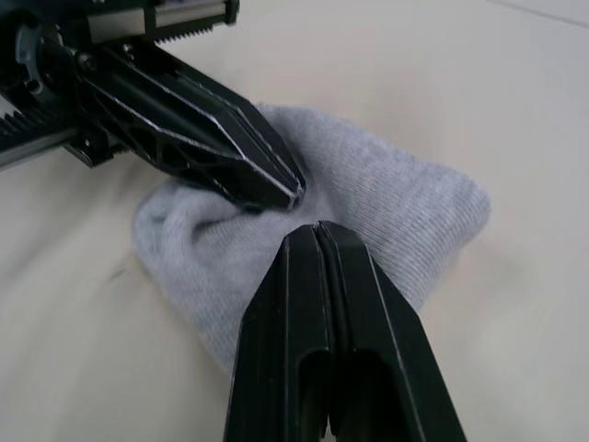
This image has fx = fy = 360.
hey which is further back, the point at (x=340, y=157) or the point at (x=102, y=192)
(1) the point at (x=102, y=192) (2) the point at (x=340, y=157)
(1)
Please report the distance between the lens and the point at (x=257, y=165).
(1) 9.9 cm (2) 6.6 cm
(1)
From the point at (x=102, y=192), how far is the point at (x=84, y=368)?
(1) 8.7 cm (2) 66.3 cm (3) 33.7 cm (4) 17.1 cm
(1)
What is the depth value of the point at (x=459, y=307)?
(1) 16.4 cm (2) 9.6 cm
(2)
I'd like the distance from the camera to the point at (x=105, y=39).
(1) 10.6 cm (2) 21.6 cm
(1)
the depth at the point at (x=84, y=368)?
(1) 22.4 cm (2) 10.9 cm
(2)
From where this photo was taken, how far away is the point at (x=132, y=128)?
(1) 10.8 cm (2) 18.1 cm
(1)
